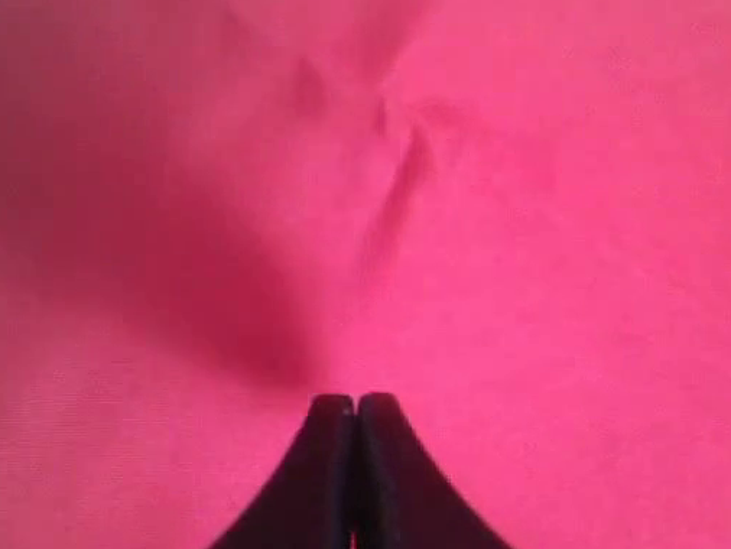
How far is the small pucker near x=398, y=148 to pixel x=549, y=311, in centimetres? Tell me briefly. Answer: approx 4.5 cm
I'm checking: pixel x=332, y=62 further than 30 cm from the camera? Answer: No
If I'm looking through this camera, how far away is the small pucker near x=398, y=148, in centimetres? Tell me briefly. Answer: Depth: 14.5 cm.
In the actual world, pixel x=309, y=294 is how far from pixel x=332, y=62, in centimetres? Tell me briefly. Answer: roughly 4.8 cm
